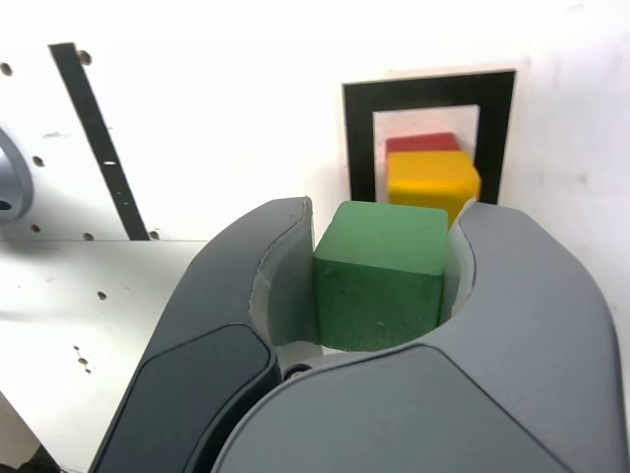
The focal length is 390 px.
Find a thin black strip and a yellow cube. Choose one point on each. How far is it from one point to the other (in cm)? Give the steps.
Thin black strip: at (64, 53), depth ≈ 25.1 cm
Yellow cube: at (438, 179), depth ≈ 16.9 cm
Offset across the image ≈ 23.9 cm
Depth offset = 25.1 − 16.9 = 8.2 cm
Distance = √(offset across the image² + depth offset²) = √(23.9² + 8.2²) = 25.3 cm
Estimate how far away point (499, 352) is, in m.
0.060
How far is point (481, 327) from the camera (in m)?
0.065
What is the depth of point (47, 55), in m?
0.254
